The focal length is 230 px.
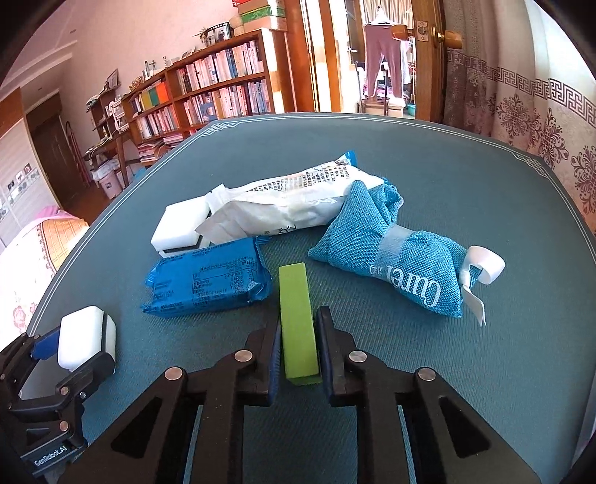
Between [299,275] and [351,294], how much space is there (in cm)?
4.0

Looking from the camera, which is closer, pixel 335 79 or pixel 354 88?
pixel 335 79

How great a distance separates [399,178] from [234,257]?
7.04 inches

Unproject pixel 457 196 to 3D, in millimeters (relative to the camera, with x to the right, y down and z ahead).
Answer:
(158, -56, 185)

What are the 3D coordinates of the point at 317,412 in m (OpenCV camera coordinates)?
(0.009, 0.081, 0.094)

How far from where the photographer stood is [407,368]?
0.102 meters

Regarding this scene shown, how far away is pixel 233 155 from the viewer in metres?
0.303

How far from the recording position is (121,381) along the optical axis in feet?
0.357

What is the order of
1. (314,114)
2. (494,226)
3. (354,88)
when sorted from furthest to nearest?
1. (354,88)
2. (314,114)
3. (494,226)

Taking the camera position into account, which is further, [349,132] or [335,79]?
[335,79]

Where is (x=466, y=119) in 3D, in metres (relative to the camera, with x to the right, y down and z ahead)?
(0.578, -0.459, 0.528)

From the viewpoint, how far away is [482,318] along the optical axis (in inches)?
3.02

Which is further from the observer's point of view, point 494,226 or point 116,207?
point 116,207

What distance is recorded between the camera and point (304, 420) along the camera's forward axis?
9.2 cm

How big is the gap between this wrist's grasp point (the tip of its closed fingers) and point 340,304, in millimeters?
25

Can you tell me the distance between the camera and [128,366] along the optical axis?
0.383 feet

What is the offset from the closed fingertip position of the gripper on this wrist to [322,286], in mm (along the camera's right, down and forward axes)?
(14, -15, 15)

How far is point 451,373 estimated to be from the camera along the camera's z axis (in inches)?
3.66

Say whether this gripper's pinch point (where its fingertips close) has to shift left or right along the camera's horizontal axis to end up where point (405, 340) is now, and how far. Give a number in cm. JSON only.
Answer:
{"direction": "right", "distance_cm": 5.9}

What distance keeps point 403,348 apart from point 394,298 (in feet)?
0.109

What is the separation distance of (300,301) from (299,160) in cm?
20.0

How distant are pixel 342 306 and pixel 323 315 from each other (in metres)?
0.029

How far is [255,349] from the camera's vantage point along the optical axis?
0.086 m

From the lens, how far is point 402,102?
2.308 metres

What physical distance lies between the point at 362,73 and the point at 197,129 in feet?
6.867

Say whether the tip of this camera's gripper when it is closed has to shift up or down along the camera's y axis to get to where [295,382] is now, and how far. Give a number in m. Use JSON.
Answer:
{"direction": "down", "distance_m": 0.024}

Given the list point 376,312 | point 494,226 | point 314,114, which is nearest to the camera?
point 376,312
